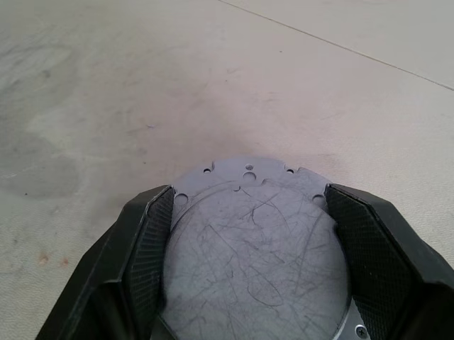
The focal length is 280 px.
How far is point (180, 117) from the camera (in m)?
0.159
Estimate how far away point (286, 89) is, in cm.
16.6
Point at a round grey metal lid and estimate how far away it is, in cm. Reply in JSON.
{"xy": [256, 267], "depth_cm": 7.7}
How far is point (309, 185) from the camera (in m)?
0.100
